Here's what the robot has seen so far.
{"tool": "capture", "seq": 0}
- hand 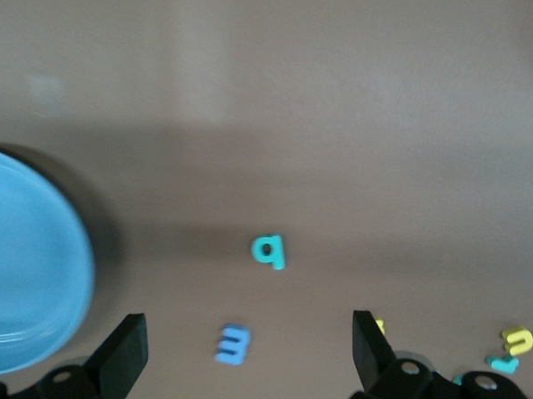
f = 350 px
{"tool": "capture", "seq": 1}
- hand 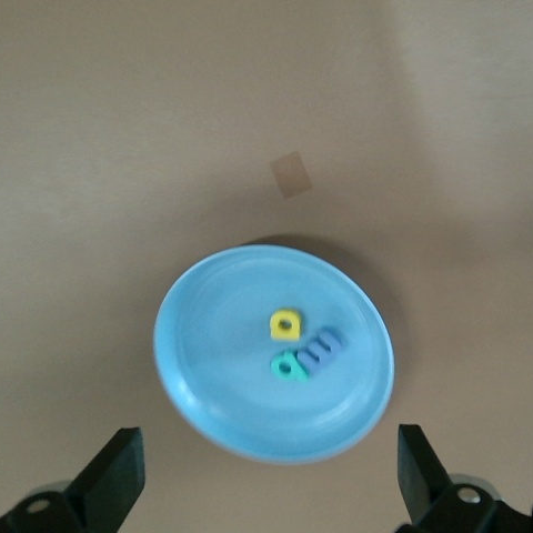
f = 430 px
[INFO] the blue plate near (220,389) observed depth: 0.385 meters
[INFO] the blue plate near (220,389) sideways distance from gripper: left 0.061 meters
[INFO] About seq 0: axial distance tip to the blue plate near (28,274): 0.131 meters
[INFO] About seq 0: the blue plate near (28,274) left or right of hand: left
